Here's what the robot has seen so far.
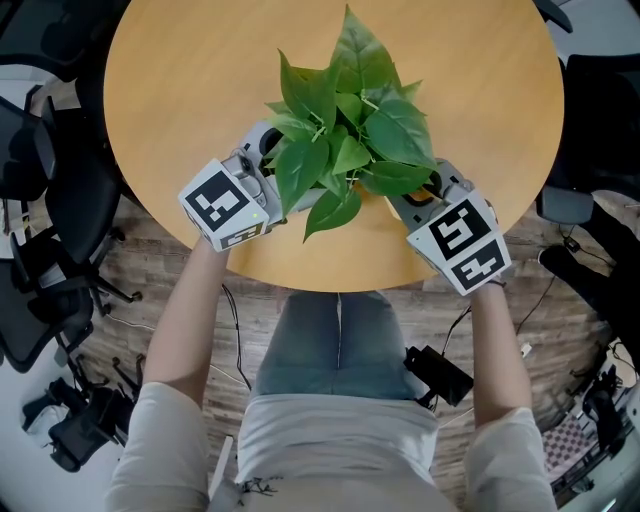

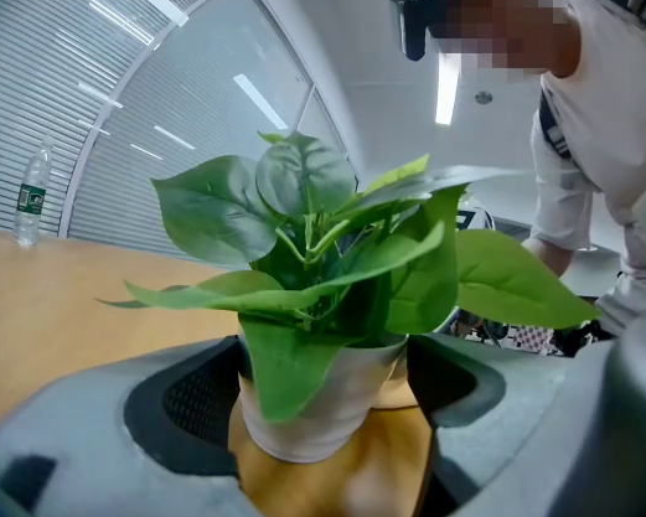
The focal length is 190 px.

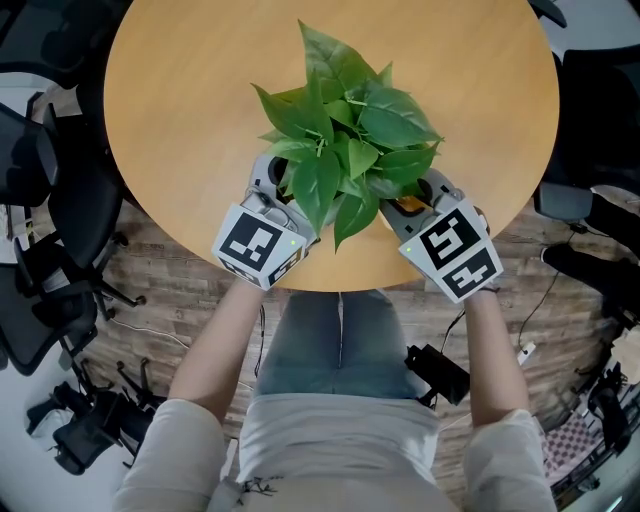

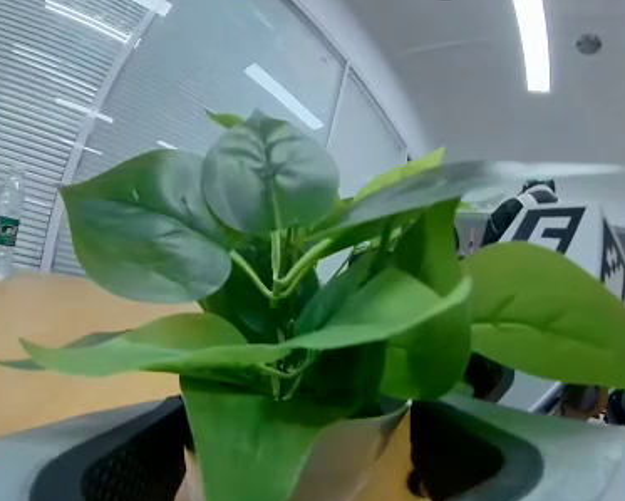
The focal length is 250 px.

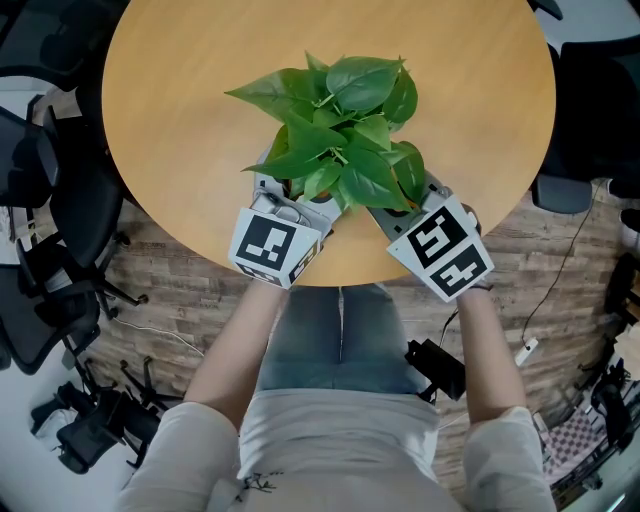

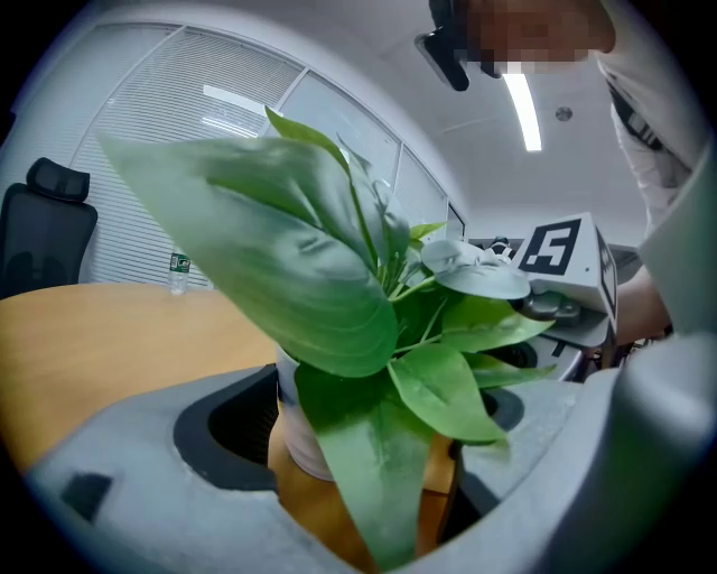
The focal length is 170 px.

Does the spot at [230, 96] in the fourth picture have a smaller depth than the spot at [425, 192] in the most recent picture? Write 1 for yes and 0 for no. 1
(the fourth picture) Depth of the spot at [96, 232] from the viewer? about 9.2cm
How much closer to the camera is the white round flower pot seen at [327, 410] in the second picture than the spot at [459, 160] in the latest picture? 224.1cm
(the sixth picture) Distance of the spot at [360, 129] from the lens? about 111.9cm
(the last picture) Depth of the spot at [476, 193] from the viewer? about 283.8cm
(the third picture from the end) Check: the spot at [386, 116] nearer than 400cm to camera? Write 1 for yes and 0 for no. 1
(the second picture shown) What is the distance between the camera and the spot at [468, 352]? about 6.8cm
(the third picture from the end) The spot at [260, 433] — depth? about 6.8cm
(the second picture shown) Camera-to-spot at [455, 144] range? about 213.8cm
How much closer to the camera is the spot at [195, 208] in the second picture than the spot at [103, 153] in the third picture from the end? 57.0cm
